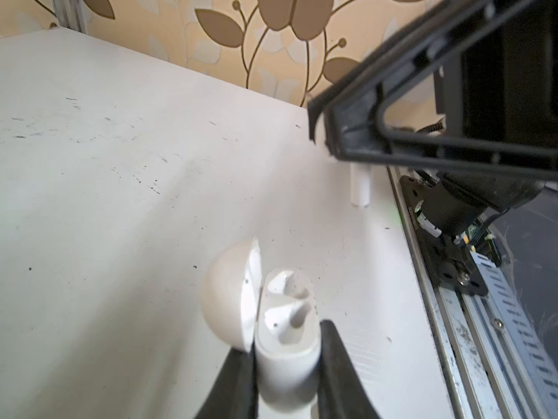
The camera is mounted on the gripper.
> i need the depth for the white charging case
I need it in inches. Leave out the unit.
3.2
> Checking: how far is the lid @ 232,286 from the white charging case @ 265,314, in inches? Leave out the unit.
0.5
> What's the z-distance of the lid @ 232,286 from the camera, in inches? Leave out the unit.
3.2
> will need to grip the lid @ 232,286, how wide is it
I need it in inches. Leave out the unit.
0.7
